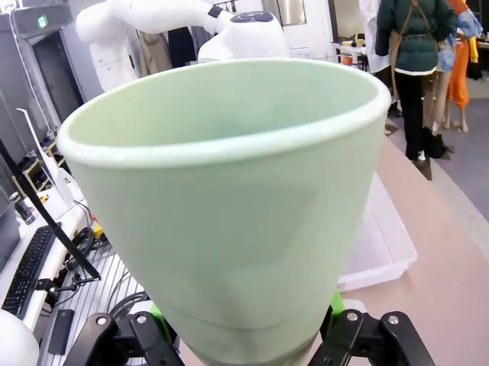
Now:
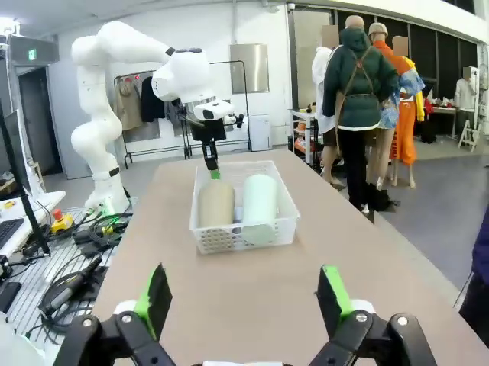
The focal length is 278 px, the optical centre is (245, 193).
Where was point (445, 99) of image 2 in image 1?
[488, 34]
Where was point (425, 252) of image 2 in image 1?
[482, 210]
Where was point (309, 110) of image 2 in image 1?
[354, 44]
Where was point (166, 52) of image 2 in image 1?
[210, 12]
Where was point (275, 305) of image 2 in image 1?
out of view
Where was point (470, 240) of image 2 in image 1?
out of view
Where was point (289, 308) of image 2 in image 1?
out of view
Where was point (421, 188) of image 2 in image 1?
[473, 133]
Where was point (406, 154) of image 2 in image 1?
[460, 96]
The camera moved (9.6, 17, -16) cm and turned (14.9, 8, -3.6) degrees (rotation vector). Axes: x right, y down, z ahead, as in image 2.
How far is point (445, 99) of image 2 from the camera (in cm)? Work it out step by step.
Same point in image 1: (488, 34)
Lens distortion: too large to triangulate
Depth by eye ≈ 393.4 cm
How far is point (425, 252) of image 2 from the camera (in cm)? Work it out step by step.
Same point in image 1: (482, 210)
Lens distortion: too large to triangulate
Depth by eye ≈ 166.2 cm
